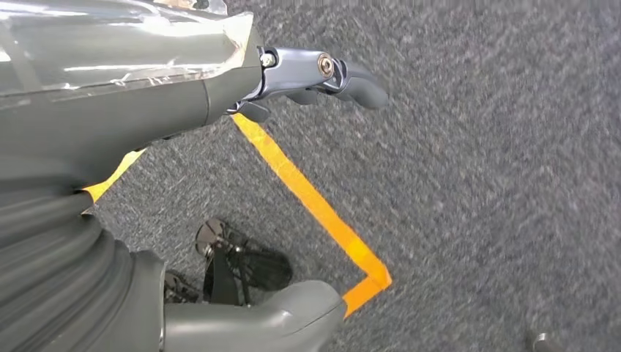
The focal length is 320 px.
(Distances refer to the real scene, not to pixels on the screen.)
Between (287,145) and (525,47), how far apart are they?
38.9cm

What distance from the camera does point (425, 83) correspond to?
1.582ft

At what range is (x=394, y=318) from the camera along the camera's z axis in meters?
0.541

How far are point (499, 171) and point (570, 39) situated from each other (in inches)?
8.40

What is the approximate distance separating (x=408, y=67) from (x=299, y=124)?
0.188 meters

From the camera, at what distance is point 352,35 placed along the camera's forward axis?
19.05 inches

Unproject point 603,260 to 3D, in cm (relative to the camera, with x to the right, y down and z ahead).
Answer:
(47.1, 13.2, 50.4)

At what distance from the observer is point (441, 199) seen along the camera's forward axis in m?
0.508

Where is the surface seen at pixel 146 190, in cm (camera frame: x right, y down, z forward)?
(-29.3, 2.1, 56.6)

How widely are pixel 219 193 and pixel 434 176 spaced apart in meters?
0.360

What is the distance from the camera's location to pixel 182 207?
567 mm

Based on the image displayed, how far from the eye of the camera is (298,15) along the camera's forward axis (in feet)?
1.606

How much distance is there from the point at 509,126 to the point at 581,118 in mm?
106

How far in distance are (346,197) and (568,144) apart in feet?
1.154

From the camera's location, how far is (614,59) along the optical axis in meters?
0.457

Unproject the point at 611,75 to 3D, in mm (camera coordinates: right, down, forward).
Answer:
(442, -151, 461)

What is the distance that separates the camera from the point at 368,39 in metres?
0.482

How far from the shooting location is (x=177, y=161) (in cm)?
54.9
